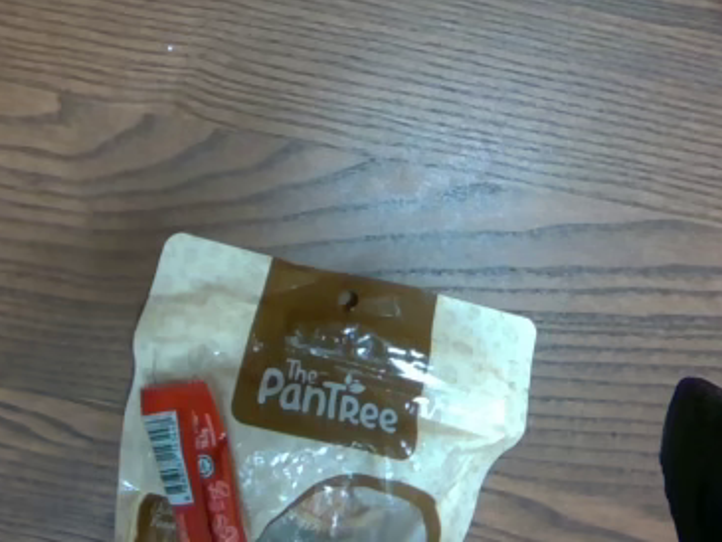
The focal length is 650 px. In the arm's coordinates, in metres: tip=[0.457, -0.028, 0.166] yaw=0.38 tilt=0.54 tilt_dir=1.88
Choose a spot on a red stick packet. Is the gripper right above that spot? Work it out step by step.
Red stick packet: at (184, 426)
Spot straight below the gripper: (295, 306)
Offset right in the picture ≈ -0.040 m
Offset up in the picture ≈ -0.042 m
Picture right, in the arm's axes = (cos(yaw), sin(yaw)) = (cos(0.38), sin(0.38)) = (0.929, 0.371)
Picture up, in the arm's axes = (-sin(yaw), cos(yaw)) = (-0.371, 0.929)
Move = offset right * picture right + offset up * picture up = -0.040 * (0.929, 0.371) + (-0.042) * (-0.371, 0.929) = (-0.022, -0.054) m
New position = tip + move = (0.457, -0.028) + (-0.022, -0.054) = (0.435, -0.082) m
Distance to move = sqrt((-0.022)^2 + (-0.054)^2) = 0.058 m
Lined up (within 0.02 m)? 0.058 >= 0.02, so no
